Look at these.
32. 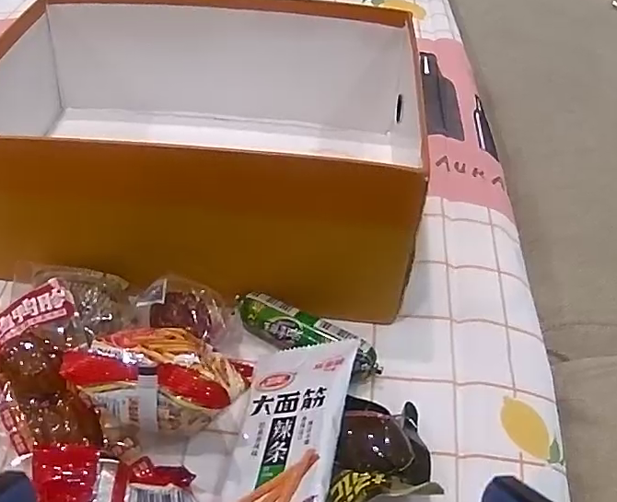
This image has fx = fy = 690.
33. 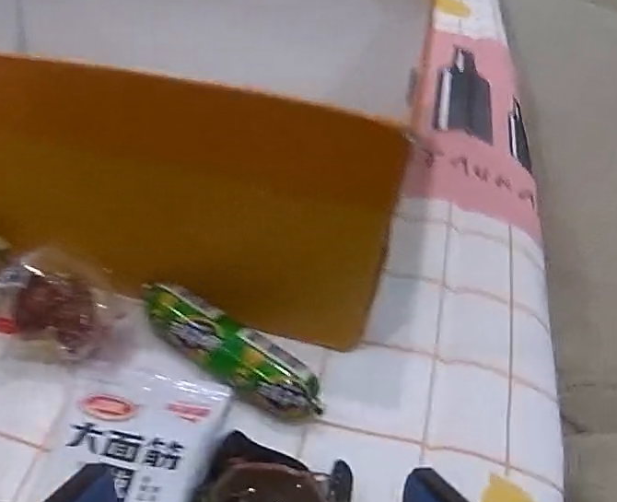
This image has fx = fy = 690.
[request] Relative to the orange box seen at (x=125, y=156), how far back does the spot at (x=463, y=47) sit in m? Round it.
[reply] 0.33
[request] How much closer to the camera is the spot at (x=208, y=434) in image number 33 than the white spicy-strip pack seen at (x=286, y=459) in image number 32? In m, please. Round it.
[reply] 0.07
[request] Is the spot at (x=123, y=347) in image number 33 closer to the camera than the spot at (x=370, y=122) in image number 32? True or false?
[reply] True
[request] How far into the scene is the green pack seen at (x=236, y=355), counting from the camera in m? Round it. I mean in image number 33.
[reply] 0.27
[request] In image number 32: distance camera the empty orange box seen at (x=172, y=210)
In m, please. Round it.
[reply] 0.37
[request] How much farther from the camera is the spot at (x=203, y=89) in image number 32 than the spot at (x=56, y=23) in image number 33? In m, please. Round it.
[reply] 0.10
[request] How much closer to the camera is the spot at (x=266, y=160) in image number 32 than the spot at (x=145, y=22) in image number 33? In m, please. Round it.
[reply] 0.10
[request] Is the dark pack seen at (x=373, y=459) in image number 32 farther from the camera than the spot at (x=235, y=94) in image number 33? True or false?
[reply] True
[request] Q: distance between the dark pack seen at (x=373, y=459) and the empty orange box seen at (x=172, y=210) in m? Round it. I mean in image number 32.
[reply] 0.17
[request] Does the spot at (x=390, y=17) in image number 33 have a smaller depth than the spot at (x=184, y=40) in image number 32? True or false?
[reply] True
